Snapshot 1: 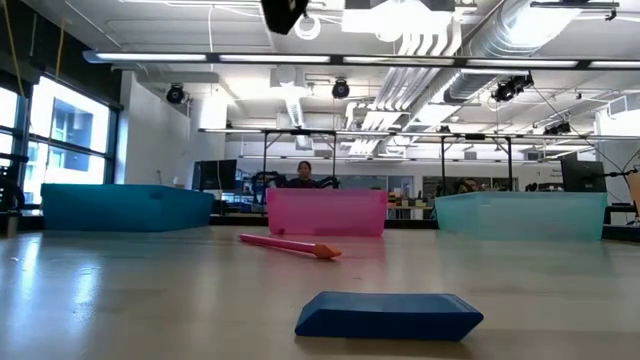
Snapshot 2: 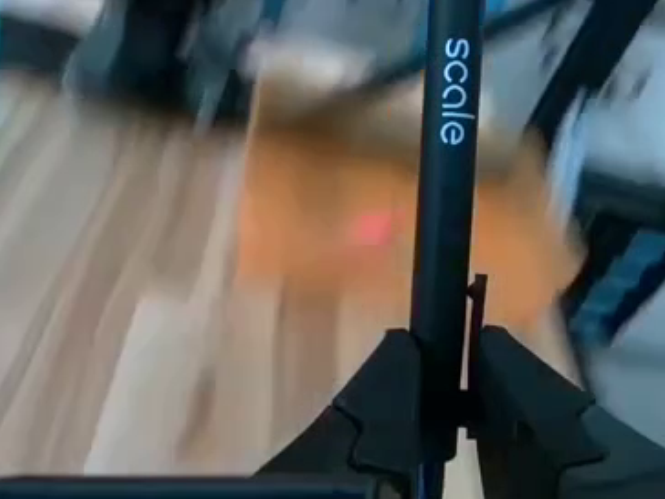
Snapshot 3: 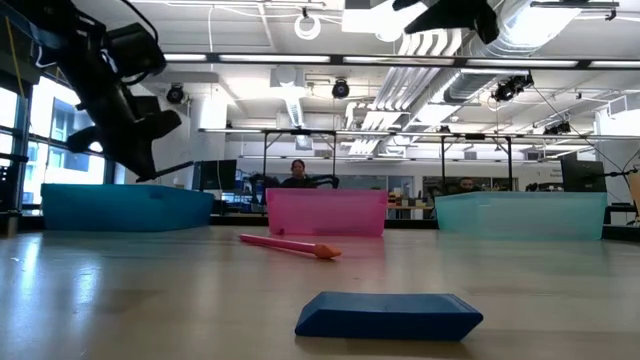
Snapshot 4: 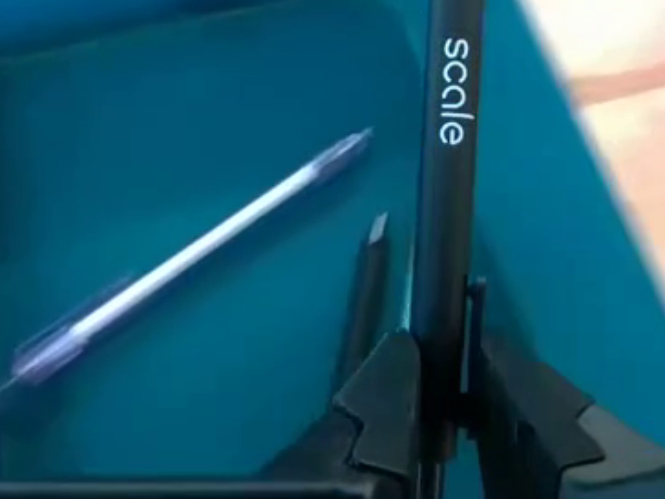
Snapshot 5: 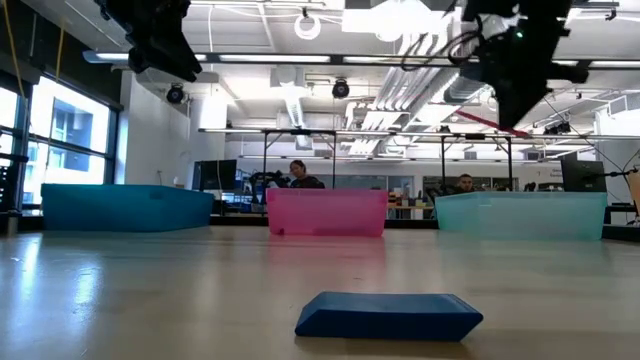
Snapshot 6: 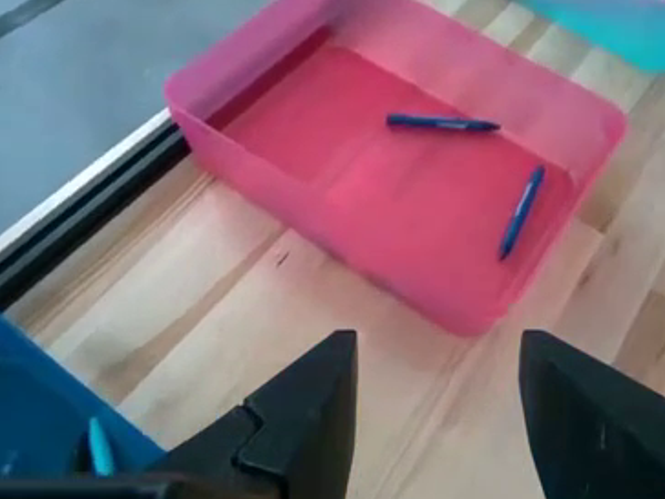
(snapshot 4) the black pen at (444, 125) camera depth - 95 millimetres
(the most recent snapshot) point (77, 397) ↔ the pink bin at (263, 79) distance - 262 millimetres
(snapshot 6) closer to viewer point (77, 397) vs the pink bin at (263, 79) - point (77, 397)
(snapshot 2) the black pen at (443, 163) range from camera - 92 millimetres
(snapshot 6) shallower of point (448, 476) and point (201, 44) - point (448, 476)
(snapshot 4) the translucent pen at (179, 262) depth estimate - 197 millimetres
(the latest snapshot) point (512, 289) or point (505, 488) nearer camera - point (505, 488)
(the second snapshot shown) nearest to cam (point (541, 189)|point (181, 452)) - point (181, 452)
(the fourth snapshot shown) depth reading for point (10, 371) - 193 millimetres
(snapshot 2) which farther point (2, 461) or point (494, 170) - point (494, 170)
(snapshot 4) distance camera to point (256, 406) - 188 millimetres
